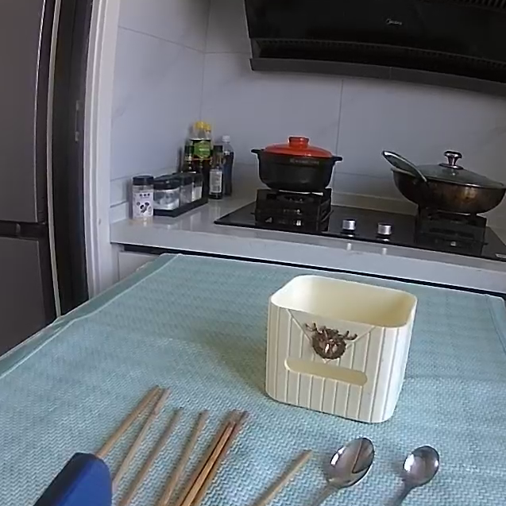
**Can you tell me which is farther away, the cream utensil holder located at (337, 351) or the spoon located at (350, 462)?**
The cream utensil holder.

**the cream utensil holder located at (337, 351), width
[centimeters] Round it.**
16 cm.

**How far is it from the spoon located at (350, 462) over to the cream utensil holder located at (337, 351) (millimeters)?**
127 mm.

